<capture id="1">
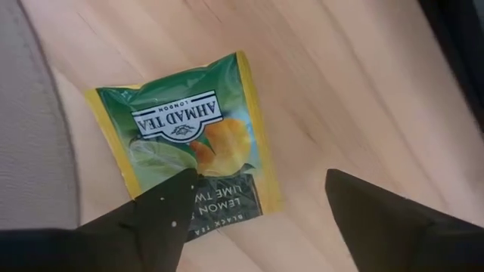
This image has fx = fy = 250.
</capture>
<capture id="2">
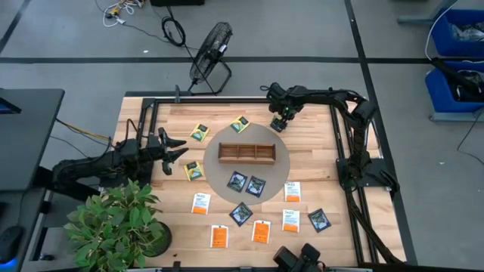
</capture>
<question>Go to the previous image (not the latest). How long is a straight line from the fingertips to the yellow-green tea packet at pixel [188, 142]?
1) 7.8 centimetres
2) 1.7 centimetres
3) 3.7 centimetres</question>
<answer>3) 3.7 centimetres</answer>
